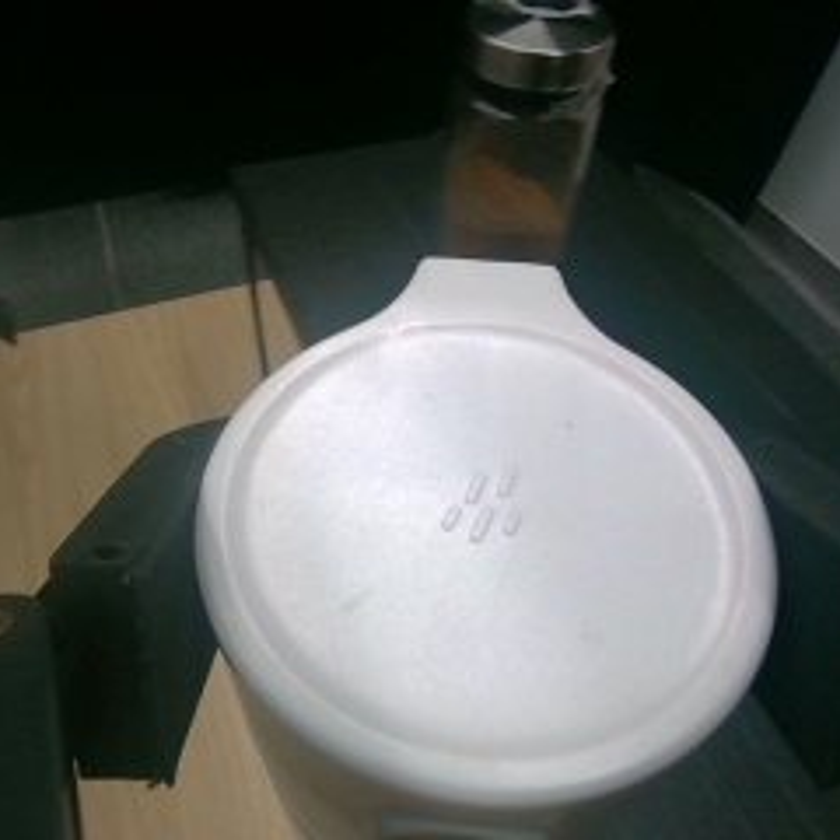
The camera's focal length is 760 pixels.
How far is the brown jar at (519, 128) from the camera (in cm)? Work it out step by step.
Real size: about 4.1 cm
Opposite edges: (458, 119), (593, 139)
Size in pixels = sqrt((593 - 458)^2 + (139 - 119)^2) = 136 px
Depth = focal length * real size / size in pixels = 760 * 4.1 / 136 = 22.9 cm
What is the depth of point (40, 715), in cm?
5.8
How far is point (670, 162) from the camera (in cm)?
169.6
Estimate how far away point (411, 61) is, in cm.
109.6
